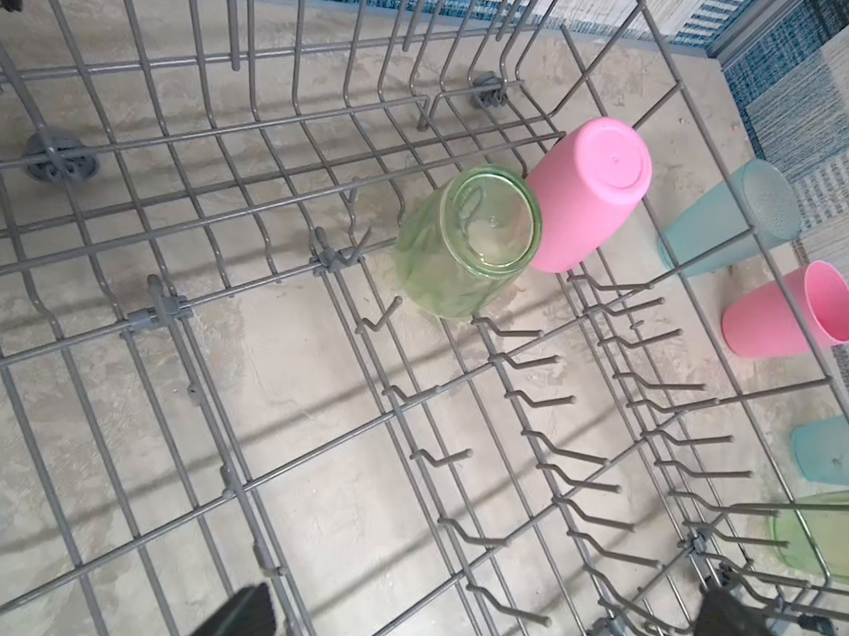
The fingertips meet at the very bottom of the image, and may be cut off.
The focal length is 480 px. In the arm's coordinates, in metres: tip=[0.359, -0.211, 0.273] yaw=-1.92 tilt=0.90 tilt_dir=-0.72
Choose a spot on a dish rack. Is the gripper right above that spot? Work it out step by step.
Dish rack: pixel (446, 109)
Where the gripper would land: (316, 557)
Gap right in the image ≈ 0.076 m
Gap up in the image ≈ 0.360 m
Image right, in the arm's axes = (cos(yaw), sin(yaw)) = (cos(-1.92), sin(-1.92)) = (-0.342, -0.940)
Image up, in the arm's axes = (-sin(yaw), cos(yaw)) = (0.940, -0.342)
Move = gap right · image right + gap up · image up = 0.076 · (-0.342, -0.940) + 0.360 · (0.940, -0.342) = (0.312, -0.195) m
Goal = tip + move = (0.359, -0.211) + (0.312, -0.195) = (0.671, -0.406) m
Distance to move = √(0.312² + (-0.195)²) = 0.368 m
Lined up (within 0.02 m)? 0.368 ≥ 0.02, so no
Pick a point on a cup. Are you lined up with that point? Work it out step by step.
Cup: pixel (589, 183)
Where the gripper would land: (316, 557)
Gap right in the image ≈ 0.124 m
Gap up in the image ≈ 0.205 m
Image right, in the arm's axes = (cos(yaw), sin(yaw)) = (cos(-1.92), sin(-1.92)) = (-0.342, -0.940)
Image up, in the arm's axes = (-sin(yaw), cos(yaw)) = (0.940, -0.342)
Move = gap right · image right + gap up · image up = 0.124 · (-0.342, -0.940) + 0.205 · (0.940, -0.342) = (0.150, -0.187) m
Goal = tip + move = (0.359, -0.211) + (0.150, -0.187) = (0.509, -0.398) m
Distance to move = √(0.150² + (-0.187)²) = 0.240 m
Lined up (within 0.02 m)? 0.240 ≥ 0.02, so no
